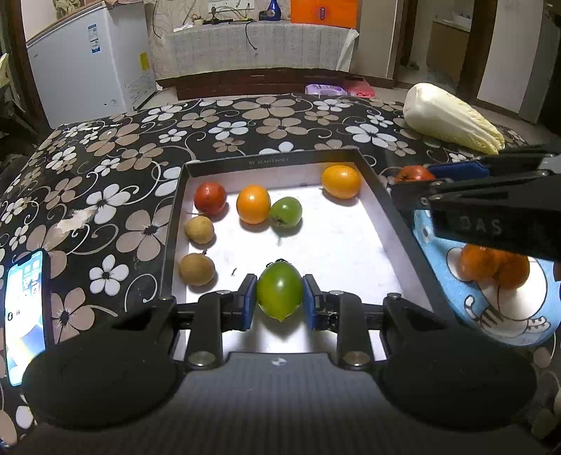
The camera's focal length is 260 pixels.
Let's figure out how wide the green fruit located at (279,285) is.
2.8 cm
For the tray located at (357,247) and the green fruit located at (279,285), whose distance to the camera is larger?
The tray
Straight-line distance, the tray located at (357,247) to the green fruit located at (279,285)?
10.2 cm
